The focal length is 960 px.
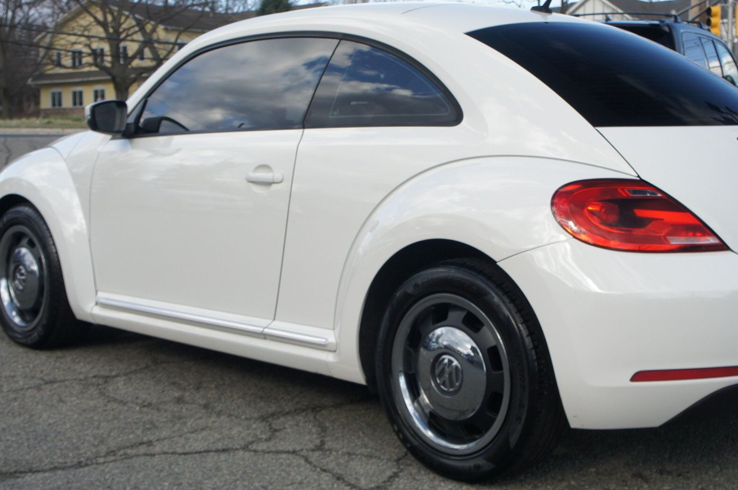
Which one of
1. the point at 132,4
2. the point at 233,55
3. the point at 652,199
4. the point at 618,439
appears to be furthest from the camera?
the point at 132,4

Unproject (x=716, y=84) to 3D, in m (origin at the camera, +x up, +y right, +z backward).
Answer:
(0.60, 1.30, -3.52)

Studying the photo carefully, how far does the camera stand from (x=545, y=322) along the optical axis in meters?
2.78

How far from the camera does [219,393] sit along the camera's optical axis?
417cm

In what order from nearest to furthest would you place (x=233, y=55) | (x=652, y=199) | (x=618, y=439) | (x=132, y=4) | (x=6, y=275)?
(x=652, y=199)
(x=618, y=439)
(x=233, y=55)
(x=6, y=275)
(x=132, y=4)

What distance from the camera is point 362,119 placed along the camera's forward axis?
11.5ft

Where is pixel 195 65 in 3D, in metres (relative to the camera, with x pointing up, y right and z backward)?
(0.80, -0.77, -4.28)

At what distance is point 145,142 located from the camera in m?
4.31

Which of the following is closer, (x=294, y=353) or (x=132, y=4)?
(x=294, y=353)

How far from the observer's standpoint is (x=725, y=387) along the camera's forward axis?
267 cm

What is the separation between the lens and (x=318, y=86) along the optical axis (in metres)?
3.70

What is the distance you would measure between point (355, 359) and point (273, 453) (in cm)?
44

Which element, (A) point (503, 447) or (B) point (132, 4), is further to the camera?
(B) point (132, 4)

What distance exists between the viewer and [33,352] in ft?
16.2

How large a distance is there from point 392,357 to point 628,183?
1004mm

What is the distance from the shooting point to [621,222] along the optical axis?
8.94ft

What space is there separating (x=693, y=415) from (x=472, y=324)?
2.39 feet

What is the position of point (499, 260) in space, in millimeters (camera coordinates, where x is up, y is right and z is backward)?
(-48, 394, -2874)

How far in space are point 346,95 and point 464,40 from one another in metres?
0.51

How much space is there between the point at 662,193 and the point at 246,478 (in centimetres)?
163

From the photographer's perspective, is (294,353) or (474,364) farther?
(294,353)

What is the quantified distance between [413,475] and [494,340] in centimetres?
59

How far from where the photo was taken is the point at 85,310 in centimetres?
456
